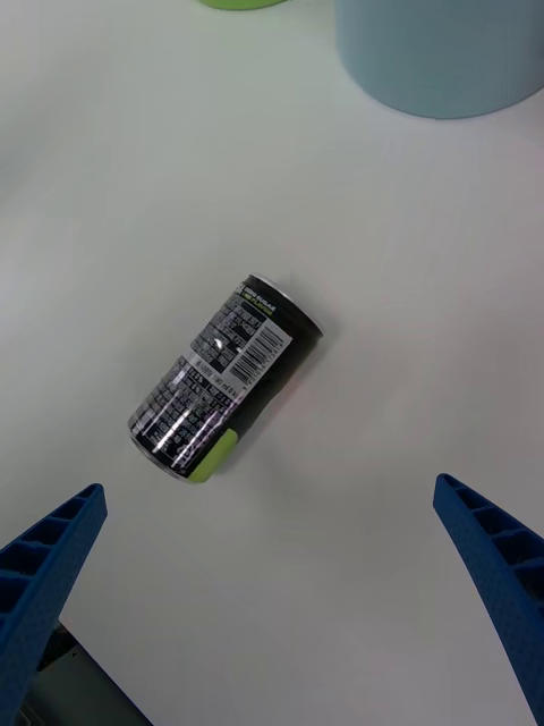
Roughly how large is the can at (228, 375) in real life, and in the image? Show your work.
Physical span ≈ 10.3 cm
Opposite edges: (157, 464), (291, 299)
Span in the image = √((291 - 157)² + (464 - 299)²) = 213 px
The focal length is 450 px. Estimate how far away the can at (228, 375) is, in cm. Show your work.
Depth = focal length · physical span / span in the image = 450 · 10.3 / 213 = 21.8 cm
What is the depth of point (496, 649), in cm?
21.6
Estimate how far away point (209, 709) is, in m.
0.236
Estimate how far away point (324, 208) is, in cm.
27.6
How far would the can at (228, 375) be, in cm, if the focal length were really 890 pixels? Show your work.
Depth = focal length · physical span / span in the image = 890 · 10.3 / 213 = 43.0 cm
